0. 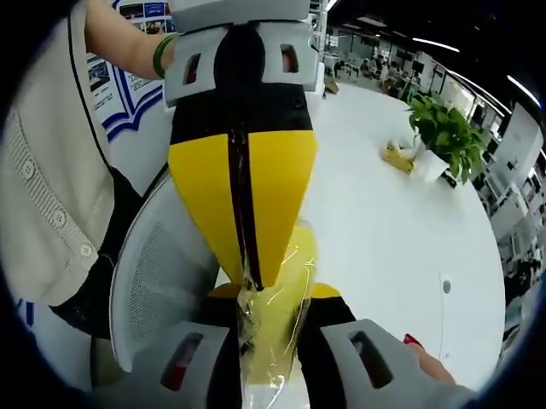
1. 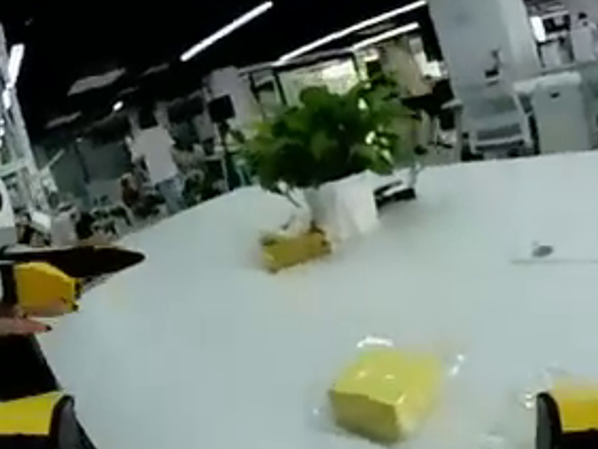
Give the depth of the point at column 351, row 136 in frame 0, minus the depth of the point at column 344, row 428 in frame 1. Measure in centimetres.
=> 27.7 centimeters.
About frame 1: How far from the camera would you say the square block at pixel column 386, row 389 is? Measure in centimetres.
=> About 37.9 centimeters.
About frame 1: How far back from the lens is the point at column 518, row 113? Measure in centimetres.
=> About 299.1 centimeters.
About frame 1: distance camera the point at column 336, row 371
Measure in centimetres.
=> About 50.1 centimeters.
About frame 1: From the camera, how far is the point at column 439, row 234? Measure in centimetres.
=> About 80.7 centimeters.
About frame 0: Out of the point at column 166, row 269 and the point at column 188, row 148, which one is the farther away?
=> The point at column 166, row 269.
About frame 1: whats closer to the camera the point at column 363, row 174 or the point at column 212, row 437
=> The point at column 212, row 437.
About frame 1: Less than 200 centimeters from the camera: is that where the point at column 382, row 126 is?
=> Yes.
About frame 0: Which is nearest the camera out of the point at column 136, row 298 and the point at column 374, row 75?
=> The point at column 136, row 298.
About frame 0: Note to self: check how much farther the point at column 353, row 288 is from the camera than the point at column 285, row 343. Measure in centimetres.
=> About 24.9 centimeters.
